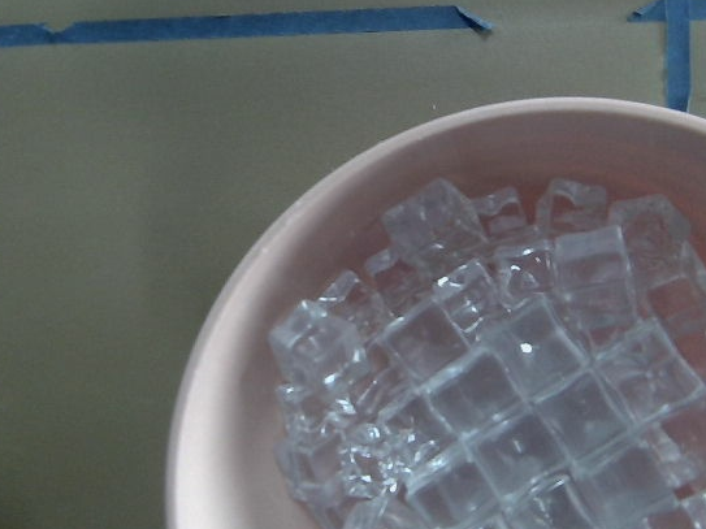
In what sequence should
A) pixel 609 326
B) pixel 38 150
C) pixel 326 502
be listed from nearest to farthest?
1. pixel 609 326
2. pixel 326 502
3. pixel 38 150

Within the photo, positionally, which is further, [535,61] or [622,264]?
[535,61]

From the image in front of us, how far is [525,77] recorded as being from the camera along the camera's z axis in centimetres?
24.9

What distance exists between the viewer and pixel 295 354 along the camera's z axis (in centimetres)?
19.4

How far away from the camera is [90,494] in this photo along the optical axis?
0.886ft

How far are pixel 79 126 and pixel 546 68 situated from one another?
20.6 cm

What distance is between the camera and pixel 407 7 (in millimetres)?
255

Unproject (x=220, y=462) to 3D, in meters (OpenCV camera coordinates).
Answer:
(-0.038, 0.057, 0.177)

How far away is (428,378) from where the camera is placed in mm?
190

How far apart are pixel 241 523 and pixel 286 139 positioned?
0.154 m

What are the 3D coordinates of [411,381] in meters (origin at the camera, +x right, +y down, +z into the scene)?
(0.019, 0.037, 0.192)

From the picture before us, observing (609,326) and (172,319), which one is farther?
(172,319)

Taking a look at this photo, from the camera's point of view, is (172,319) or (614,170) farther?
(172,319)

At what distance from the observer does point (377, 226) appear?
188 mm

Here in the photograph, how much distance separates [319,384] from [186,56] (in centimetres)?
16.1

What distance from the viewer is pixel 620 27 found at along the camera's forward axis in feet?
0.802

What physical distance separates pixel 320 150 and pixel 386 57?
1.92 inches

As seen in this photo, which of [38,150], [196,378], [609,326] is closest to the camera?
[196,378]

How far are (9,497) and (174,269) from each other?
126 mm

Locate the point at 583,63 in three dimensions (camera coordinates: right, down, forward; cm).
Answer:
(9.6, -8.4, 24.6)

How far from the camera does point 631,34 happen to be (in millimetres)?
244

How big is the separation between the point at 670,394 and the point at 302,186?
0.529 ft

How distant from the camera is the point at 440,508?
7.36 inches
